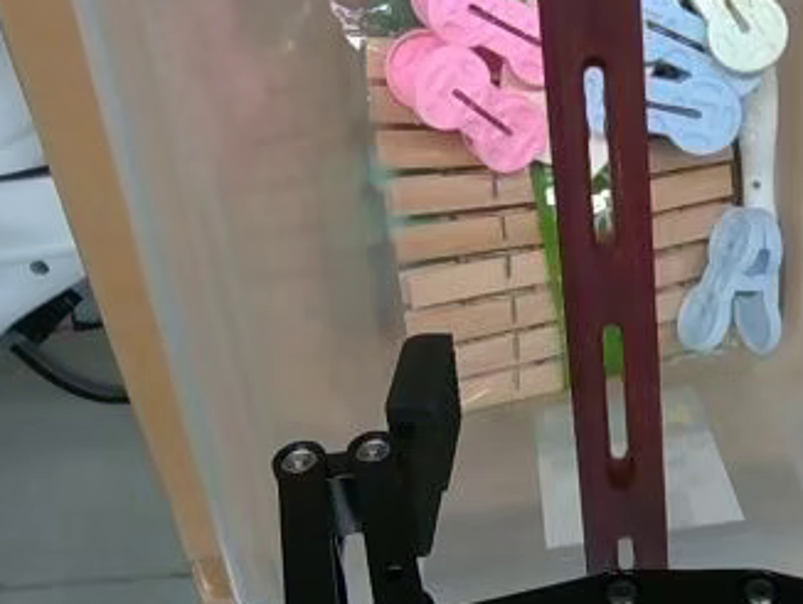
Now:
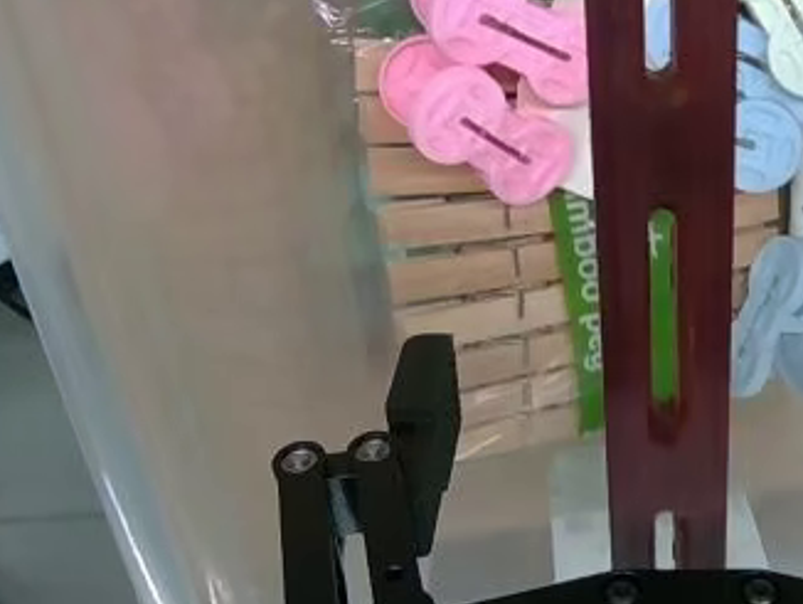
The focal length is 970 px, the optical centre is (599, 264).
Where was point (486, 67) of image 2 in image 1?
[474, 49]
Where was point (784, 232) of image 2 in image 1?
[737, 205]
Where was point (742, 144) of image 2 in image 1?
[687, 111]
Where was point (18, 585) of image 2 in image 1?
out of view
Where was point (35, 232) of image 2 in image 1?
[127, 115]
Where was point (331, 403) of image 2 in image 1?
[343, 377]
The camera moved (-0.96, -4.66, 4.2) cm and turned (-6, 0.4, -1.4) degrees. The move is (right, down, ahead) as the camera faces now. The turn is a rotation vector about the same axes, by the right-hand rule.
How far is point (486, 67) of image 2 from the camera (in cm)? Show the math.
Same point in image 1: (474, 49)
Lens distortion: small
Without the rotation = (474, 49) rotated by (6, -0.4, 1.4) degrees = (470, -64)
Disparity in y = -64 - 67 = -131 px
Pixels from centre = -64 - 264 = -328 px
Depth = (focal length * move down - pixels from centre * move ahead) / disparity = (970 * (-4.66) - (-328) * 4.2) / (-131) = (-4520.2 - (-1377.6)) / (-131) = -3142.6 / (-131) = 24.0 cm
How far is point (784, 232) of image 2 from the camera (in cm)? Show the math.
Same point in image 1: (737, 205)
Lens distortion: small
Without the rotation = (737, 205) rotated by (6, -0.4, 1.4) degrees = (734, 105)
Disparity in y = 105 - 232 = -127 px
Pixels from centre = 105 - 264 = -159 px
Depth = (focal length * move down - pixels from centre * move ahead) / disparity = (970 * (-4.66) - (-159) * 4.2) / (-127) = (-4520.2 - (-667.8)) / (-127) = -3852.4 / (-127) = 30.3 cm
